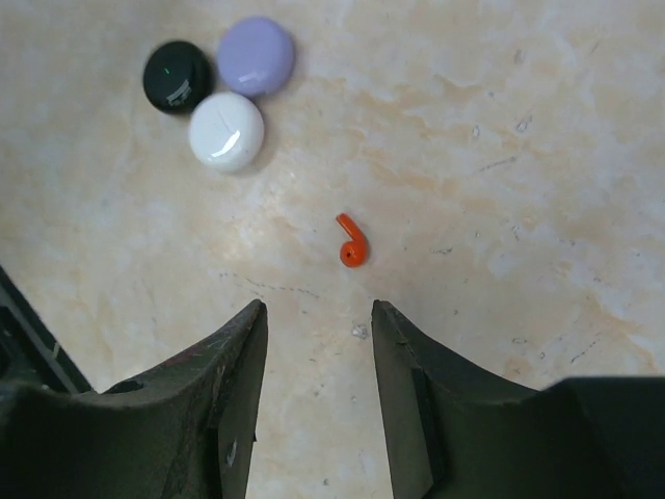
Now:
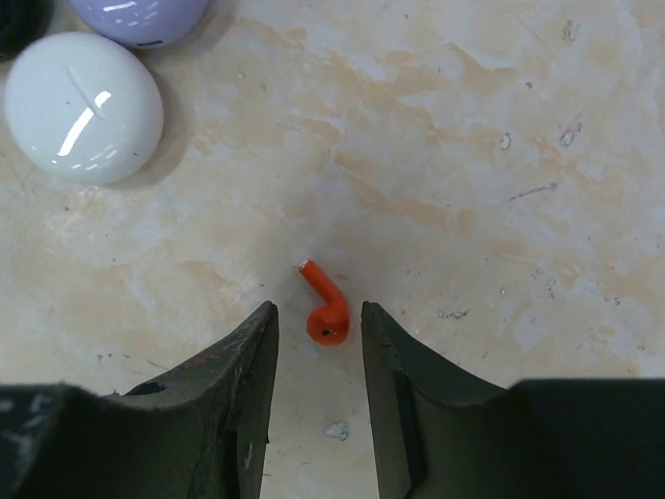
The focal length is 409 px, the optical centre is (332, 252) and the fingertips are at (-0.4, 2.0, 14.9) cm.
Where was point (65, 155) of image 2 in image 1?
[214, 154]
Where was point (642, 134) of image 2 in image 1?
[582, 119]
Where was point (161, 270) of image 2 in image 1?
[258, 223]
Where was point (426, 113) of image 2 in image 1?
[420, 119]
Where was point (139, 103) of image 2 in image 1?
[252, 126]
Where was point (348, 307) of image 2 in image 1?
[367, 244]
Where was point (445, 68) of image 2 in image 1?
[432, 90]
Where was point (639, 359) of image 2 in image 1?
[597, 288]
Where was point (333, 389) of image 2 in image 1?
[357, 301]
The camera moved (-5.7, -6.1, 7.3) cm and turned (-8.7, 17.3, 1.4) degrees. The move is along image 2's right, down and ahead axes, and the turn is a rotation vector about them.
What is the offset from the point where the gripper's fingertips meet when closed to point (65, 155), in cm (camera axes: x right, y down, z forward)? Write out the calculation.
Same point in image 1: (214, 154)
Lens distortion: small
Without the rotation = (214, 154) rotated by (8.7, -17.3, -1.4) degrees = (47, 69)
Disparity in y = 69 - 155 = -86 px
Pixels from centre = 69 - 252 = -183 px
Depth = (focal length * move down - pixels from centre * move ahead) / disparity = (409 * (-6.1) - (-183) * 7.3) / (-86) = (-2494.9 - (-1335.9)) / (-86) = -1159 / (-86) = 13.5 cm
Right of the camera ≈ -9.0 cm
Down from the camera ≈ -3.2 cm
Offset = (right, down, depth) - fingertips = (-9.0, -3.2, 13.5) - (-0.4, 2.0, 14.9) = (-8.6, -5.2, -1.4) cm
Is that point where the fingertips would close? no
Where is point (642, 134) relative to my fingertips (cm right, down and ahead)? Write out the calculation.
Same point in image 1: (582, 119)
Lens distortion: small
Without the rotation = (582, 119) rotated by (8.7, -17.3, -1.4) degrees = (441, 63)
Disparity in x = 441 - 642 = -201 px
Pixels from centre = 441 - 332 = 109 px
Depth = (focal length * move right - pixels from centre * move ahead) / disparity = (409 * (-5.7) - 109 * 7.3) / (-201) = (-2331.3 - 795.7) / (-201) = -3127 / (-201) = 15.6 cm
Right of the camera ≈ 12.0 cm
Down from the camera ≈ -4.6 cm
Offset = (right, down, depth) - fingertips = (12.0, -4.6, 15.6) - (-0.4, 2.0, 14.9) = (12.4, -6.6, 0.7) cm
Is that point where the fingertips would close? no
